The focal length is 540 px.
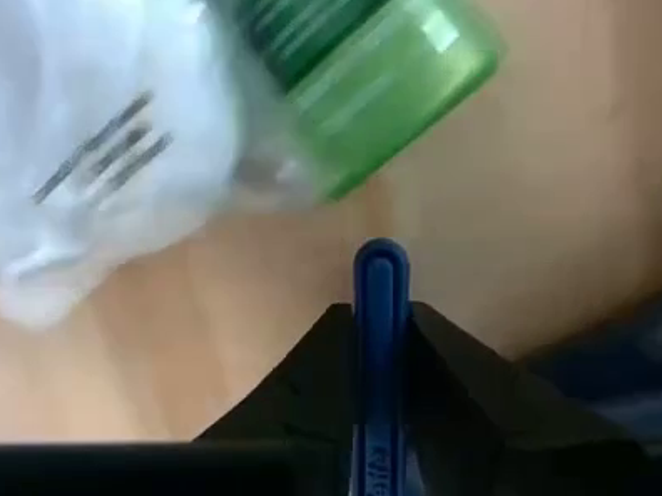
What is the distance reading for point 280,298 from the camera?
11.7cm

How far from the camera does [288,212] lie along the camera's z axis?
0.112 meters

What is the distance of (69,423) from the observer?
0.136 m

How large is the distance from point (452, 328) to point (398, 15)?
0.050 meters

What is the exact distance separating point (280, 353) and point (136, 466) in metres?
0.085

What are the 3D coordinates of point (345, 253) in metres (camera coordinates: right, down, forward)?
(0.003, 0.001, 0.112)

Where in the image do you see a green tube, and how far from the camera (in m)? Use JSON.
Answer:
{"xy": [356, 59], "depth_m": 0.078}

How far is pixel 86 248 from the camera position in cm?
8.1

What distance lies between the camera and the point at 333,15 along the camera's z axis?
7.7 cm

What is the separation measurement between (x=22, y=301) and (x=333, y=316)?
6.0 centimetres

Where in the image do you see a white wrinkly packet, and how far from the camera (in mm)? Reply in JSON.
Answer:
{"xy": [22, 127], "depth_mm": 74}

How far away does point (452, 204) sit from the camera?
0.106 metres

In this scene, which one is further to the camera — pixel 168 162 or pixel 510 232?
pixel 510 232

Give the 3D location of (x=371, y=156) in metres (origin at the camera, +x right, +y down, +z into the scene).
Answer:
(0.006, -0.014, 0.084)

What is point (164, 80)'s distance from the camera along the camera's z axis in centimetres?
6.8

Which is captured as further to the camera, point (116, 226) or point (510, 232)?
point (510, 232)

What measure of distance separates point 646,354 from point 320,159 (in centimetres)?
6.8

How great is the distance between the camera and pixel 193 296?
0.396ft

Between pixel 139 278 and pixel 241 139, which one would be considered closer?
pixel 241 139
